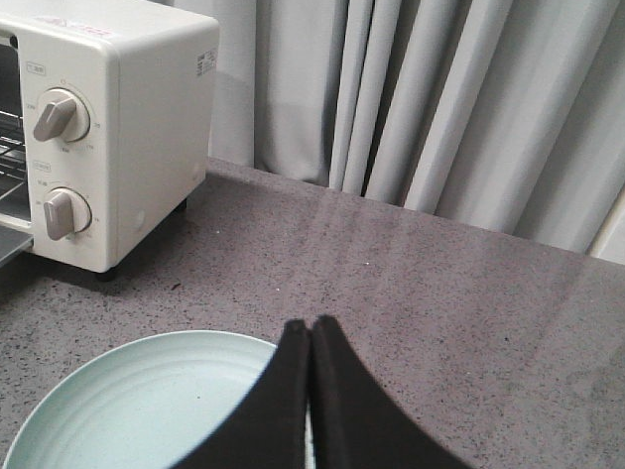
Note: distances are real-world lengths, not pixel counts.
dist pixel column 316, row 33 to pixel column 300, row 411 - 61 centimetres
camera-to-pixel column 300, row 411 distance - 8 centimetres
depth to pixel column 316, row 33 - 62 centimetres
